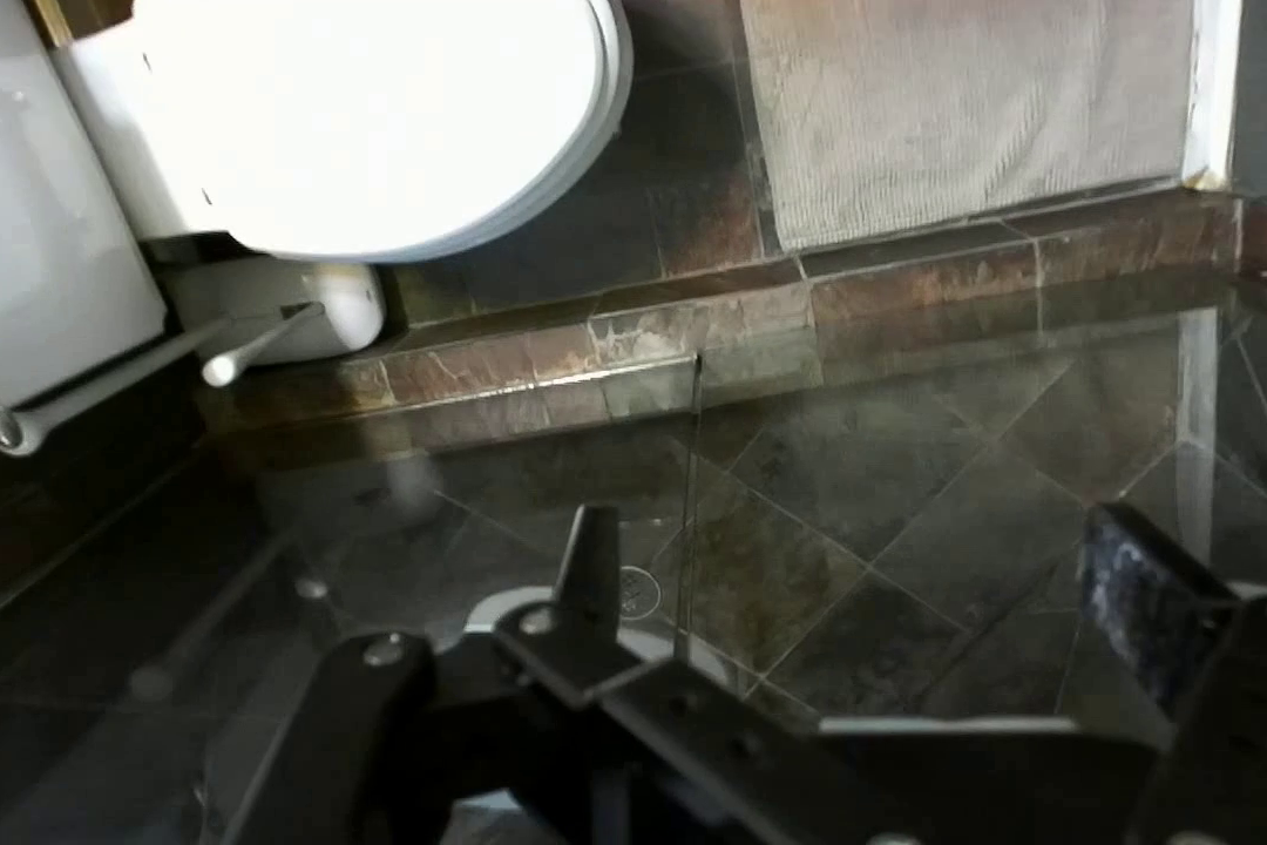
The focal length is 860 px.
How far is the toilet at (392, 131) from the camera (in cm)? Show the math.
True span ~ 55.2 cm
Edge pixels: (90, 131), (614, 131)
Span in the image = 614 - 90 = 524 px
Distance = focal length * true span / span in the image = 860 * 55.2 / 524 = 90.6 cm
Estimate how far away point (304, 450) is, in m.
1.25
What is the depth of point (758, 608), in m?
1.46
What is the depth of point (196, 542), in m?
1.14
